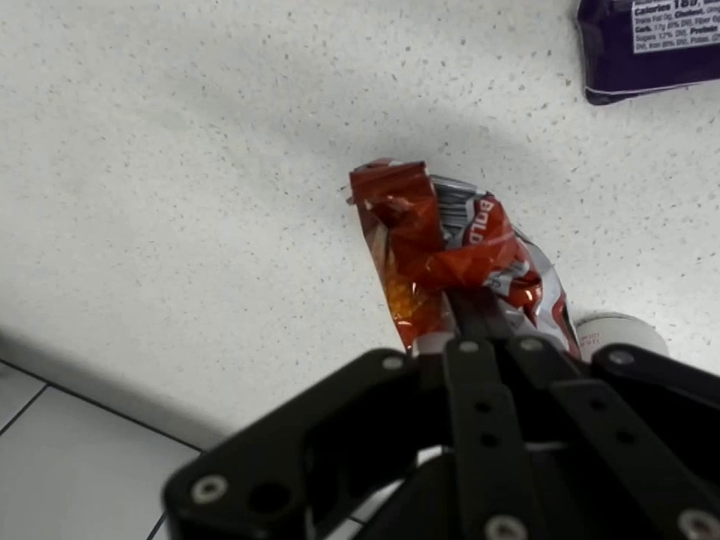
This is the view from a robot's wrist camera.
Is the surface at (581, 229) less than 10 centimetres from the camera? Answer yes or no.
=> No.
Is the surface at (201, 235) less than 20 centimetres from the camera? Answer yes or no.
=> No.
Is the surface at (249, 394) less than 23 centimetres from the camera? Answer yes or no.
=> No.
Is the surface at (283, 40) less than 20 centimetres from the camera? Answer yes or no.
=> No.
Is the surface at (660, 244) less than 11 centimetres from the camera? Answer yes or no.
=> No.
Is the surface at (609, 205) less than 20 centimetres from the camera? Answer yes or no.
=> No.
